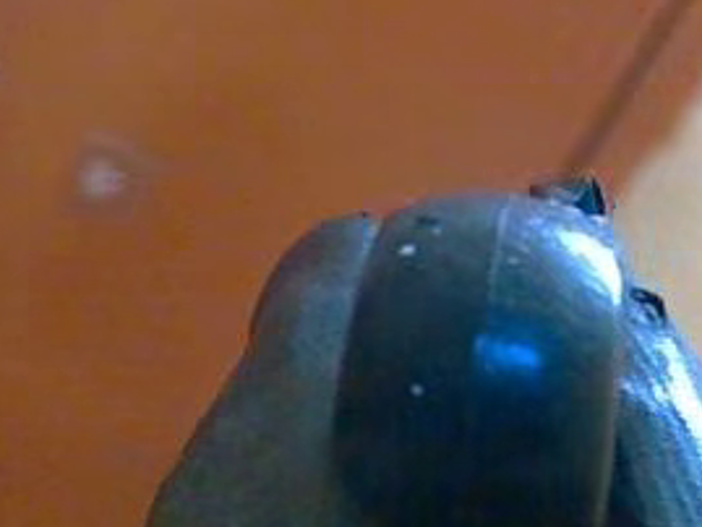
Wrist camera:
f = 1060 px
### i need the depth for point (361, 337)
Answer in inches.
2.5

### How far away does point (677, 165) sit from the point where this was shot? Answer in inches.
23.8

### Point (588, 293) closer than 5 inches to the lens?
yep

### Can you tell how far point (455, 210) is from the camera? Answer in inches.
2.7

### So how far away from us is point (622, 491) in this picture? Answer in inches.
2.5

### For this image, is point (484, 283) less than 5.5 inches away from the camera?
yep

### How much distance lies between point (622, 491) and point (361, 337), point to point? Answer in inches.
0.7

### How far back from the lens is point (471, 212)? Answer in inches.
2.7

